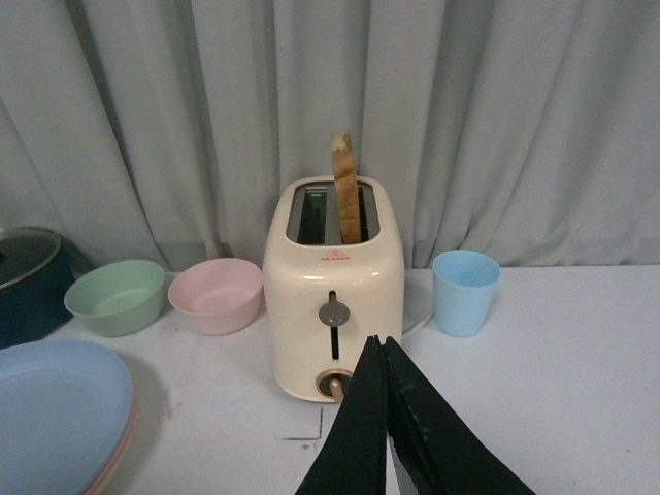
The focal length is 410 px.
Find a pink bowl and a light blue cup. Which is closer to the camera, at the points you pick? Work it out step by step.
Pink bowl: at (217, 296), depth ≈ 56.8 cm
Light blue cup: at (466, 275), depth ≈ 51.0 cm
Comparison: 51.0 < 56.8
Closer: light blue cup
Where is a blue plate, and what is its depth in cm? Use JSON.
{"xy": [65, 389], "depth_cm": 43.2}
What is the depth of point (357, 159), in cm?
49.9
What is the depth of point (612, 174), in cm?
50.6
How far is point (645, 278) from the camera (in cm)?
57.7
